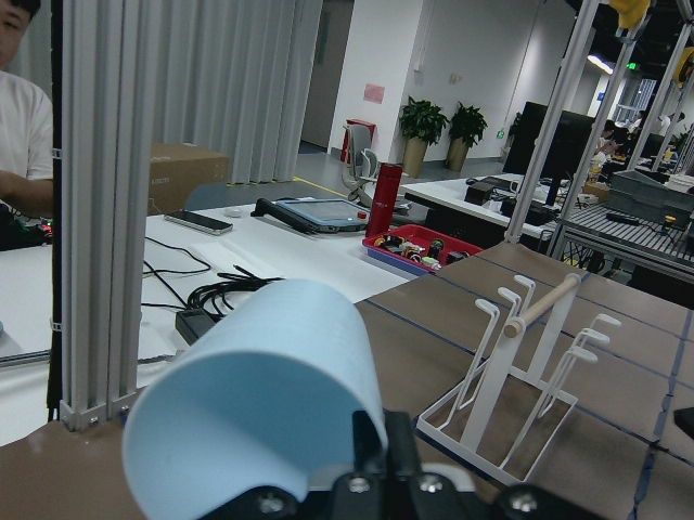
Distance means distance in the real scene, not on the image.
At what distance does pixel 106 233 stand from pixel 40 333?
429mm

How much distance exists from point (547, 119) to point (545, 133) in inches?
1.38

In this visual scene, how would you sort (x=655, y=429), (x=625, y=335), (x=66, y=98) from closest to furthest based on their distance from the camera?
(x=66, y=98)
(x=655, y=429)
(x=625, y=335)

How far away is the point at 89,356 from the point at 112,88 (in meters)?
0.238

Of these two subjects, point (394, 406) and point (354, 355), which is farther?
point (394, 406)

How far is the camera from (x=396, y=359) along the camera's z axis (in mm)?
732

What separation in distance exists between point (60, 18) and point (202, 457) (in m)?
0.345

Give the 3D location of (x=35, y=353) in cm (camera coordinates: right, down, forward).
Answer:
(-41.0, 12.0, 65.3)

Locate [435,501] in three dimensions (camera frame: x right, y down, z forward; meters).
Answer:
(0.018, 0.051, 0.108)

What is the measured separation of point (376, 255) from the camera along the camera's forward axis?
130.3cm

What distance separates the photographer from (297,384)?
197 millimetres

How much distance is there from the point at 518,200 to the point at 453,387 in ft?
2.724

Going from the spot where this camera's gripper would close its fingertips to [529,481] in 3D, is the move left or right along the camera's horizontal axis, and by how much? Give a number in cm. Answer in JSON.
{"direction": "right", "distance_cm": 18.4}

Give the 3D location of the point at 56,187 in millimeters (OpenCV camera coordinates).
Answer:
(-238, -60, 409)

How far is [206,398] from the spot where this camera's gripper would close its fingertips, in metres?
0.063

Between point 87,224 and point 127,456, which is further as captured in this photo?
point 87,224

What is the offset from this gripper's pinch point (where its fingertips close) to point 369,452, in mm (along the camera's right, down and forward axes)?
(-7, -8, -29)

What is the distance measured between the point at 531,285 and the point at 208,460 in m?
0.583

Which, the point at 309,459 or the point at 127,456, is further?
the point at 309,459

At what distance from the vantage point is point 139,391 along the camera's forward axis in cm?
52.4

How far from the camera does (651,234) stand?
75.36 inches

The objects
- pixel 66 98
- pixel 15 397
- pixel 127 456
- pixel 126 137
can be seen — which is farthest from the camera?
pixel 15 397

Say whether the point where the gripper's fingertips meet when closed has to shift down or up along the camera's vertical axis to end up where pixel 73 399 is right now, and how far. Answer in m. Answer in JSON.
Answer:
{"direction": "down", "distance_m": 0.070}

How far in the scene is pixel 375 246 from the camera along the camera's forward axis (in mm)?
1327

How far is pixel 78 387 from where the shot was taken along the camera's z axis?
45.8cm

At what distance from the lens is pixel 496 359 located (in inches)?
20.06

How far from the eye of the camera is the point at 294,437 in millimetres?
185
